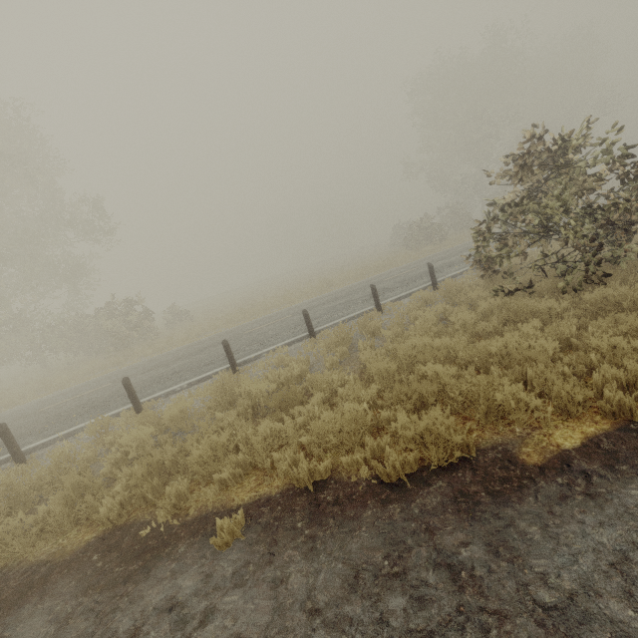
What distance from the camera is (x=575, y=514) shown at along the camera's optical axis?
9.52 ft

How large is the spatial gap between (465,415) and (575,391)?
4.54 ft

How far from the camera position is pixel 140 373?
1195cm

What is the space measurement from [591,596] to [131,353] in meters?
20.4

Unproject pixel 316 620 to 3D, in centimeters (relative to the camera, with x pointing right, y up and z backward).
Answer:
(-2, -257, -271)

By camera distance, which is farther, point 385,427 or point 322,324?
point 322,324

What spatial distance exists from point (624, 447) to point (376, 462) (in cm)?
262

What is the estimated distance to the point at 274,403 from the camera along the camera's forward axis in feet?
18.7

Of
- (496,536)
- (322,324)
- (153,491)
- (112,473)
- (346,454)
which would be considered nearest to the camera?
(496,536)

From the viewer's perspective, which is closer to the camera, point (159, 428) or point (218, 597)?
point (218, 597)

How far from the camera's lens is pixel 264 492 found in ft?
14.2

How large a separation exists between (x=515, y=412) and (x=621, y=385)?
1332mm

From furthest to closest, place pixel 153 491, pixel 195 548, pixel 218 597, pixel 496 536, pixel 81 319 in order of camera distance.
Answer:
pixel 81 319 → pixel 153 491 → pixel 195 548 → pixel 218 597 → pixel 496 536

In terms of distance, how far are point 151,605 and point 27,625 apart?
1.52 metres

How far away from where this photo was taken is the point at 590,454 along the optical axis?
342 centimetres

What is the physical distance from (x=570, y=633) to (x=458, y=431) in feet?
5.75

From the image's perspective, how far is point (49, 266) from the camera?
2286cm

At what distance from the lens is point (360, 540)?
10.8 feet

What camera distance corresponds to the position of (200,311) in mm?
31156

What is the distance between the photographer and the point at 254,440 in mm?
4613

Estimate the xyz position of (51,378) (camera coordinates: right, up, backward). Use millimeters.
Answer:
(-13963, -3094, -16641)

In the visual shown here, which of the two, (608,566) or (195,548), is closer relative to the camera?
(608,566)

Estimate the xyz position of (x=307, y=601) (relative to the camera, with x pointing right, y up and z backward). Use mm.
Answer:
(-104, -2554, -2883)
